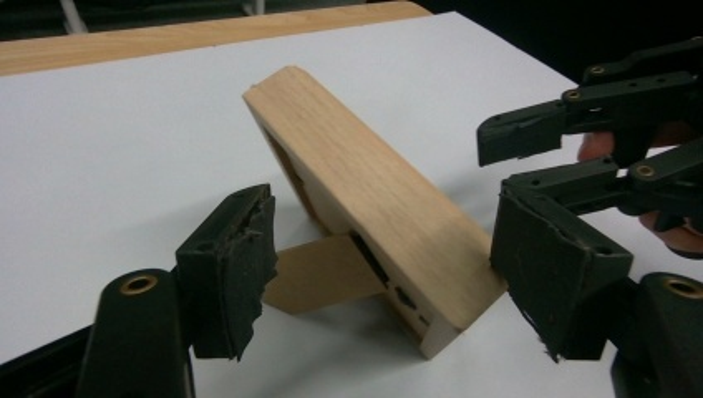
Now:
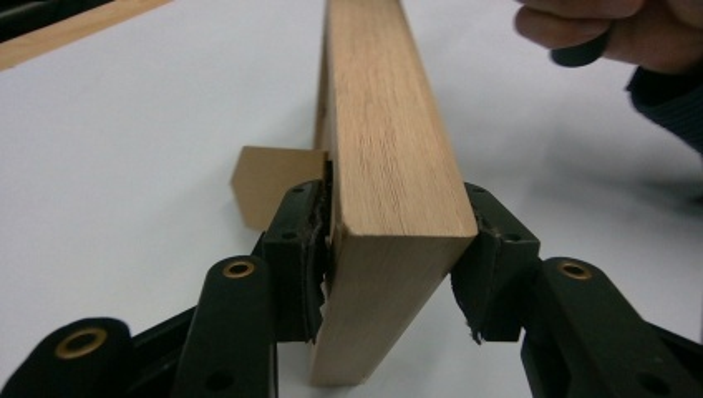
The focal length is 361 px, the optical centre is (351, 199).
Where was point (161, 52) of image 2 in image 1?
[325, 67]
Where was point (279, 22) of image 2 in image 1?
[420, 71]
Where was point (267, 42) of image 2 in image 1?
[410, 85]
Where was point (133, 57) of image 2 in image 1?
[303, 65]
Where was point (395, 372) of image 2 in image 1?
[487, 384]
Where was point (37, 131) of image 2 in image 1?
[229, 102]
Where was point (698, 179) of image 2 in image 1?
out of view
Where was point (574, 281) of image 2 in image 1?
on the gripper
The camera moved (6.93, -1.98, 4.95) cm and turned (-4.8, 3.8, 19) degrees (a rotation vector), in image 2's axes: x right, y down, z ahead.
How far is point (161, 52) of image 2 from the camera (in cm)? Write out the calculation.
Match in image 1: (325, 67)
Lens distortion: small
Without the rotation = (325, 67) rotated by (4.8, -3.8, -19) degrees = (251, 51)
Disparity in x = 251 - 161 = 90 px
Pixels from centre = 251 - 351 = -100 px
Depth = (focal length * move right - pixels from centre * move ahead) / disparity = (361 * 6.93 - (-100) * 4.95) / 90 = (2501.73 - (-495)) / 90 = 2996.73 / 90 = 33.3 cm
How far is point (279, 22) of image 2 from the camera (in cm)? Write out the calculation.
Match in image 1: (420, 71)
Lens distortion: small
Without the rotation = (420, 71) rotated by (4.8, -3.8, -19) degrees = (346, 25)
Disparity in x = 346 - 279 = 67 px
Pixels from centre = 346 - 351 = -5 px
Depth = (focal length * move right - pixels from centre * move ahead) / disparity = (361 * 6.93 - (-5) * 4.95) / 67 = (2501.73 - (-24.75)) / 67 = 2526.48 / 67 = 37.7 cm
